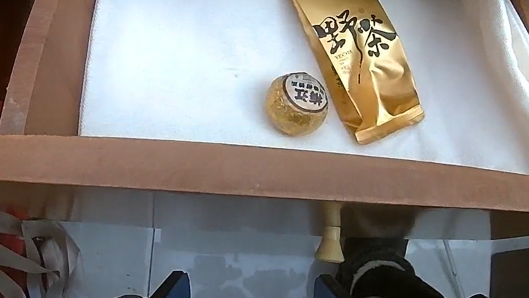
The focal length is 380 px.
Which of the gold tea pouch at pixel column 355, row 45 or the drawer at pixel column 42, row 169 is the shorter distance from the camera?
The drawer.

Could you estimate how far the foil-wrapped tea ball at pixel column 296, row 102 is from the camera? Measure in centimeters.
About 21.1cm.

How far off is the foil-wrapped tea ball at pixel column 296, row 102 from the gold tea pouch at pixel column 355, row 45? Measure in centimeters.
About 5.9cm.

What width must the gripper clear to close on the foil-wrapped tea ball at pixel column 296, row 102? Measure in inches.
About 1.4in.

